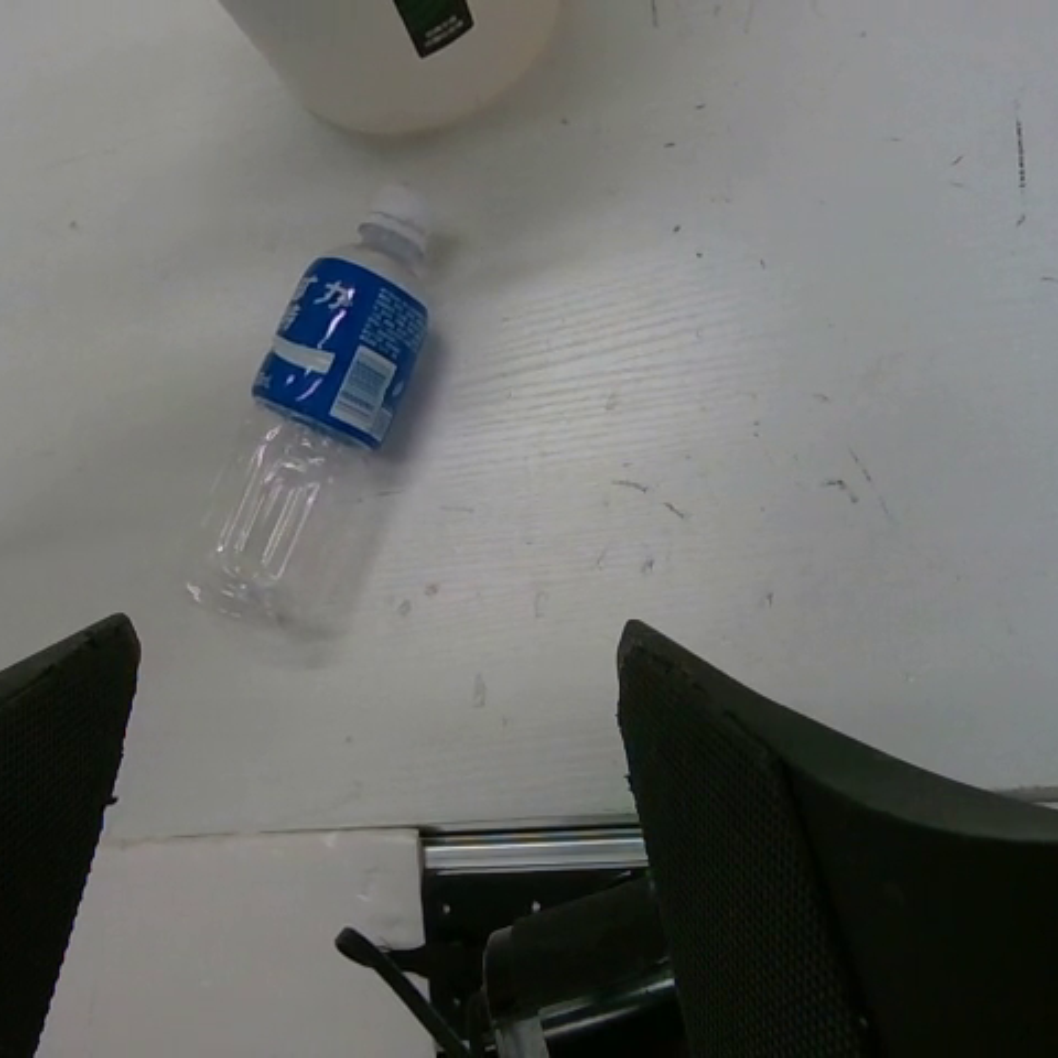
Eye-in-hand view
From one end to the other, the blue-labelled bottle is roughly 215 mm.
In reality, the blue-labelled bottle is 63 mm wide.
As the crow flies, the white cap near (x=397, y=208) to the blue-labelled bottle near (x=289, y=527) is 159 mm.
